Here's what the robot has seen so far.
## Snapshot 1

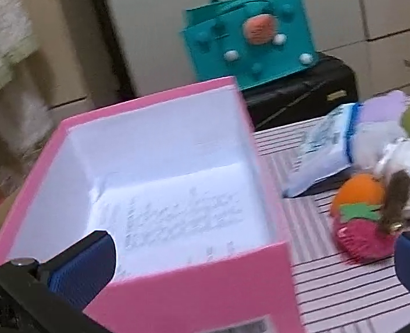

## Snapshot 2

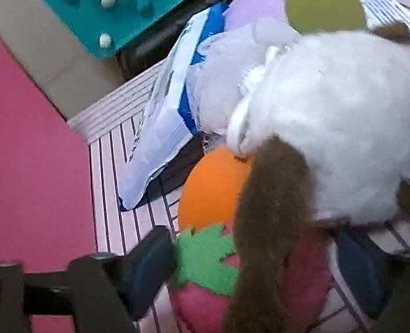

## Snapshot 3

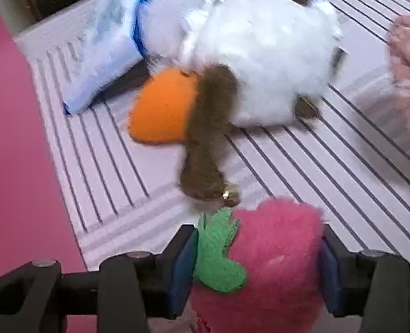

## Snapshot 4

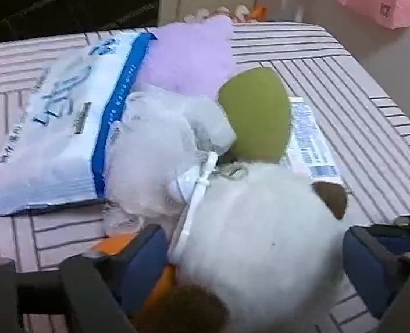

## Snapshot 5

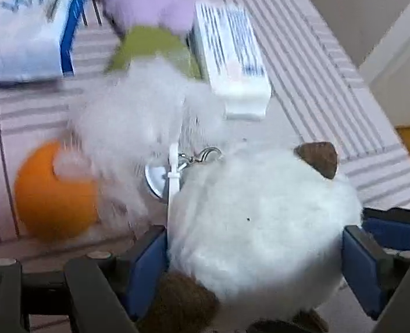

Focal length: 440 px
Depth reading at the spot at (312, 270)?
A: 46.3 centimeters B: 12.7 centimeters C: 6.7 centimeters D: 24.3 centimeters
B: 12.7 centimeters
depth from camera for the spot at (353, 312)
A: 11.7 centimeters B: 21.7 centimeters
B: 21.7 centimeters
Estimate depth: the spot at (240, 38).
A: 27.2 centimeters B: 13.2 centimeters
A: 27.2 centimeters
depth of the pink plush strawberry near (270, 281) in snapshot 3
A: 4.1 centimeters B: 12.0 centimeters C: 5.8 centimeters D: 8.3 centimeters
B: 12.0 centimeters
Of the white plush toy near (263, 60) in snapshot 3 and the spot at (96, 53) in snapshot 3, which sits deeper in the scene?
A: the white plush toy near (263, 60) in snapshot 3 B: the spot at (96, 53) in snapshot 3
B: the spot at (96, 53) in snapshot 3
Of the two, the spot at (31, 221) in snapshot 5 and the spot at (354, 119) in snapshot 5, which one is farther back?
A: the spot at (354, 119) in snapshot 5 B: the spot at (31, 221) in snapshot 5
A: the spot at (354, 119) in snapshot 5
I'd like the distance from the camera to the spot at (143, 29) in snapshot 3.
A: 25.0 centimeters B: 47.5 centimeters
A: 25.0 centimeters
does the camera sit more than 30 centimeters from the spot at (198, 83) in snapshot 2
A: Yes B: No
B: No
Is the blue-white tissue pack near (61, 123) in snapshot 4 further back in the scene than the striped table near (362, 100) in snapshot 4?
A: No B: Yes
A: No
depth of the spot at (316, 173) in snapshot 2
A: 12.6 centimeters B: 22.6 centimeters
A: 12.6 centimeters
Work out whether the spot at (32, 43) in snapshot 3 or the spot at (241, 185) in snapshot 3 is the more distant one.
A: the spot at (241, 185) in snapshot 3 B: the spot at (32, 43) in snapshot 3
B: the spot at (32, 43) in snapshot 3
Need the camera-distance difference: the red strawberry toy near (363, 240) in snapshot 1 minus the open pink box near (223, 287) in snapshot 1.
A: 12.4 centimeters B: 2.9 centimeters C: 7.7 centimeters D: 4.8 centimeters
C: 7.7 centimeters
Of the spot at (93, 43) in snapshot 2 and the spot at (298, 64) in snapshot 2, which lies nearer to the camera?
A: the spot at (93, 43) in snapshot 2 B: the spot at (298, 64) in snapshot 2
B: the spot at (298, 64) in snapshot 2
